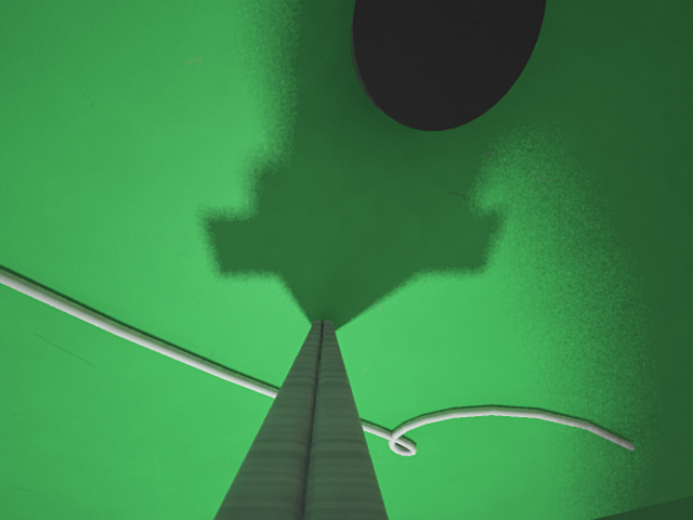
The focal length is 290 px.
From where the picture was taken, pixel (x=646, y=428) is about nineteen centimetres away.
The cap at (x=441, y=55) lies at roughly six centimetres from the camera.
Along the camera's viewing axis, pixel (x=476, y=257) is eleven centimetres out.
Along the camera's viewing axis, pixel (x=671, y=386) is sixteen centimetres out.
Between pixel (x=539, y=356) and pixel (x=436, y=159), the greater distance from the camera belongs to pixel (x=539, y=356).
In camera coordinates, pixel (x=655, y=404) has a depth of seventeen centimetres.
